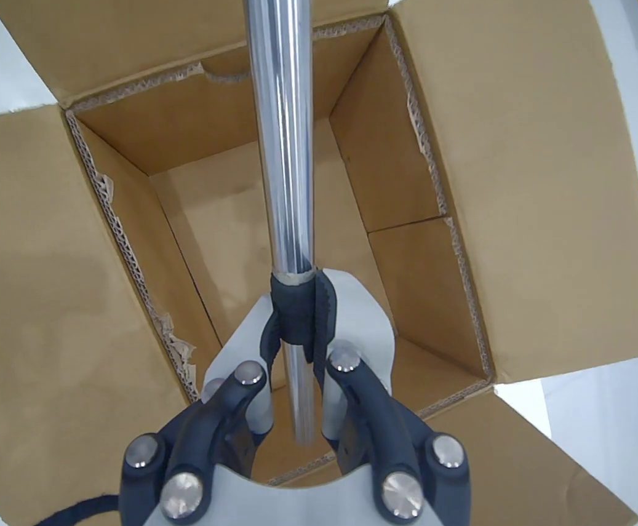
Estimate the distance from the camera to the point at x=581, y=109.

roughly 200 mm

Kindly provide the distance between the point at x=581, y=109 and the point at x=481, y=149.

roughly 71 mm

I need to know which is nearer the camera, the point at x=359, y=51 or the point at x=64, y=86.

the point at x=64, y=86

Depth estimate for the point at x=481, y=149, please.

roughly 216 mm

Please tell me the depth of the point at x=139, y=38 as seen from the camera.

roughly 168 mm

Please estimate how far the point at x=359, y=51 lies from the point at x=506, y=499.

roughly 349 mm

